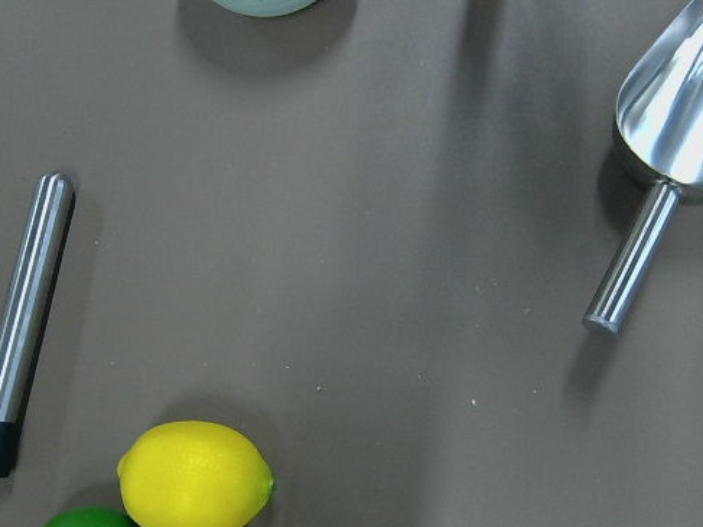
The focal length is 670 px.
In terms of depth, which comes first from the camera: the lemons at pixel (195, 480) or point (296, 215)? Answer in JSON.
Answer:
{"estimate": "lemons at pixel (195, 480)"}
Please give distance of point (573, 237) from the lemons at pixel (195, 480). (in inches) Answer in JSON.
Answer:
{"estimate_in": 10.6}
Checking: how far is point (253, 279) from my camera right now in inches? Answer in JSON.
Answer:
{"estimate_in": 17.6}
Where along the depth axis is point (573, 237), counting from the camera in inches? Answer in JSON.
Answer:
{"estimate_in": 16.6}
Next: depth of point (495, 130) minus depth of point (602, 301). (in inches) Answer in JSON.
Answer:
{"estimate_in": 3.5}
